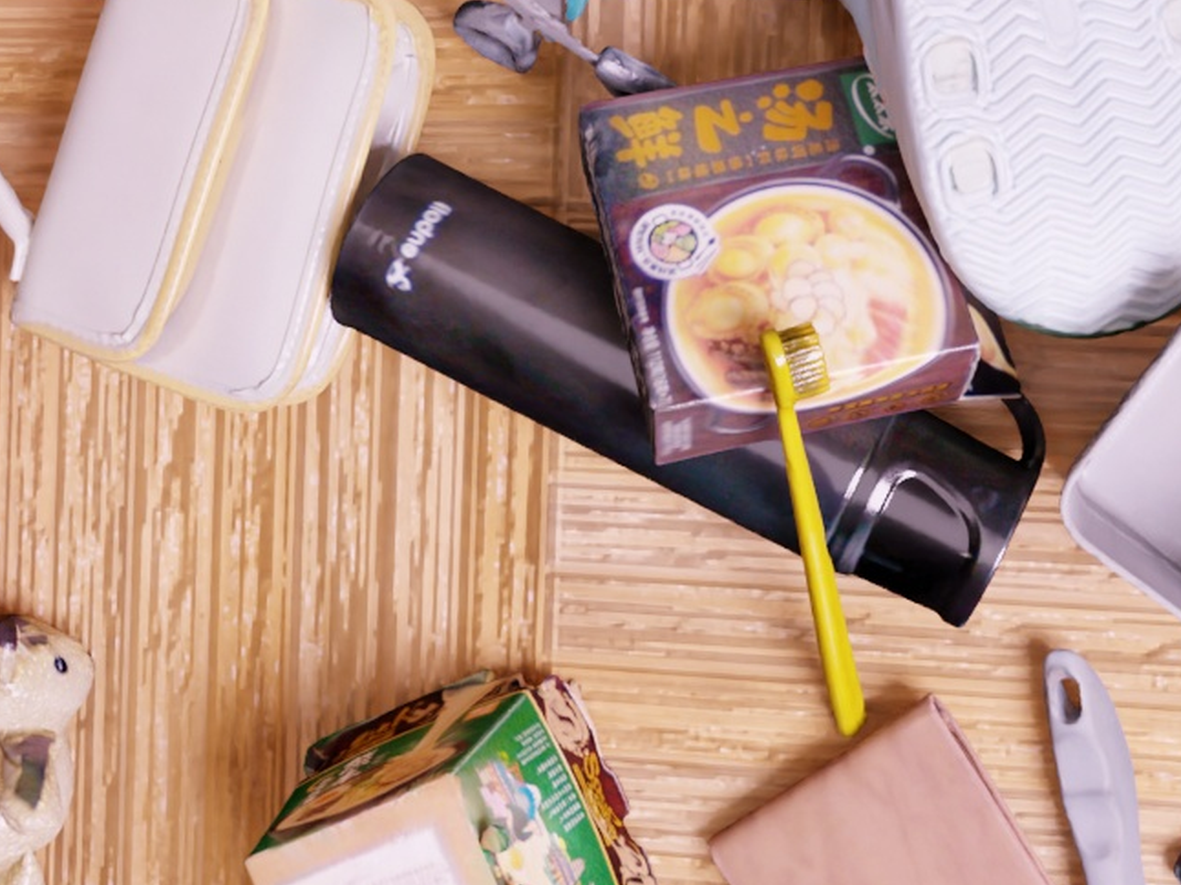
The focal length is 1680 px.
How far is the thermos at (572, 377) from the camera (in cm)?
58.2
